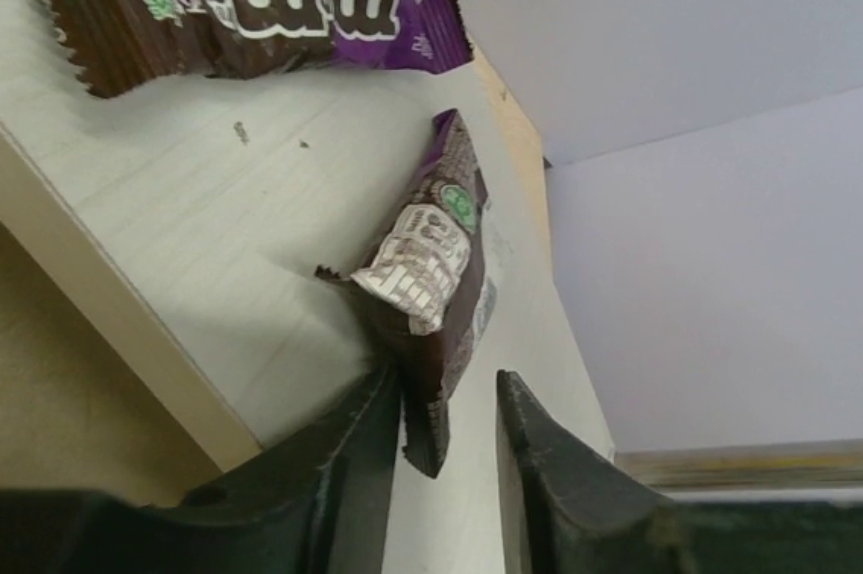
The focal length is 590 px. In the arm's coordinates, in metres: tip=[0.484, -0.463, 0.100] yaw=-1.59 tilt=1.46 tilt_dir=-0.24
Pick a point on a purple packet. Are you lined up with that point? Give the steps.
Purple packet: at (152, 0)
Spot straight below the gripper: (444, 391)
Error right in the image ≈ -0.094 m
Error up in the image ≈ 0.035 m
Image right, in the arm's axes = (cos(yaw), sin(yaw)) = (cos(-1.59), sin(-1.59)) = (-0.019, -1.000)
Image up, in the arm's axes = (-sin(yaw), cos(yaw)) = (1.000, -0.019)
Move = error right * image right + error up * image up = -0.094 * (-0.019, -1.000) + 0.035 * (1.000, -0.019) = (0.037, 0.093) m
Target = tip + move = (0.484, -0.463) + (0.037, 0.093) = (0.521, -0.370) m
Distance to move = sqrt(0.037^2 + 0.093^2) = 0.100 m
Lined up (within 0.02 m)? 0.100 >= 0.02, so no
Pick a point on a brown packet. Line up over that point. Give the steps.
Brown packet: at (426, 292)
Spot straight below the gripper: (444, 391)
Error right in the image ≈ -0.022 m
Error up in the image ≈ 0.016 m
Image right, in the arm's axes = (cos(yaw), sin(yaw)) = (cos(-1.59), sin(-1.59)) = (-0.019, -1.000)
Image up, in the arm's axes = (-sin(yaw), cos(yaw)) = (1.000, -0.019)
Move = error right * image right + error up * image up = -0.022 * (-0.019, -1.000) + 0.016 * (1.000, -0.019) = (0.016, 0.022) m
Target = tip + move = (0.484, -0.463) + (0.016, 0.022) = (0.500, -0.441) m
Distance to move = sqrt(0.016^2 + 0.022^2) = 0.027 m
Lined up before moving (within 0.02 m)? 0.027 >= 0.02, so no
